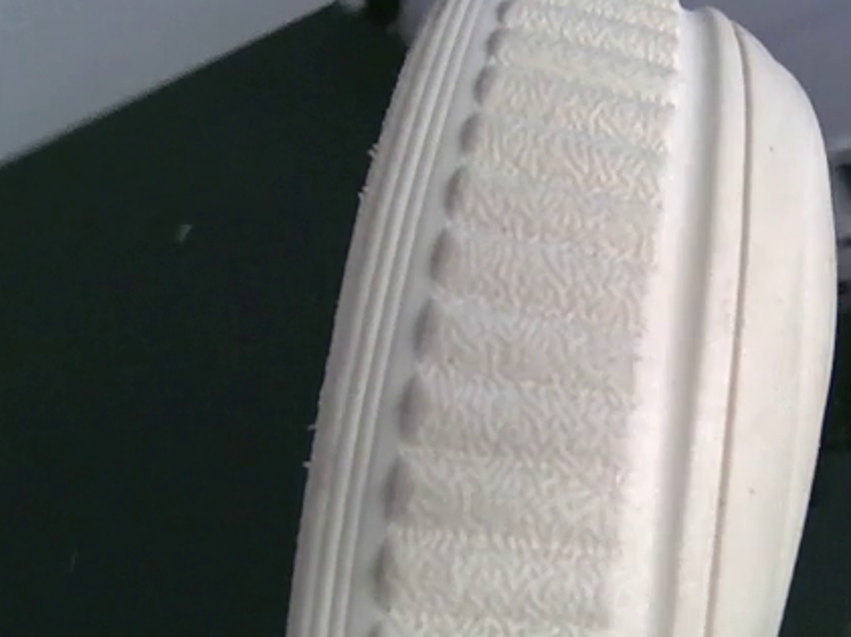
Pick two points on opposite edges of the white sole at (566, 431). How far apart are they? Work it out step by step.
True span: about 4.1 cm
Endpoints: (324, 391), (811, 472)
Apparent span = sqrt((811 - 324)^2 + (472 - 391)^2) = 494 px
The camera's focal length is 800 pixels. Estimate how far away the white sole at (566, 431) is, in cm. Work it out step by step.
Depth = focal length * true span / apparent span = 800 * 4.1 / 494 = 6.6 cm
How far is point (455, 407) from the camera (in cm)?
6.1
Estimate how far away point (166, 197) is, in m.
0.589
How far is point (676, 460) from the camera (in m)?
0.062
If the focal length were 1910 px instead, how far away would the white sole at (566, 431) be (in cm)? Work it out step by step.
Depth = focal length * true span / apparent span = 1910 * 4.1 / 494 = 15.9 cm
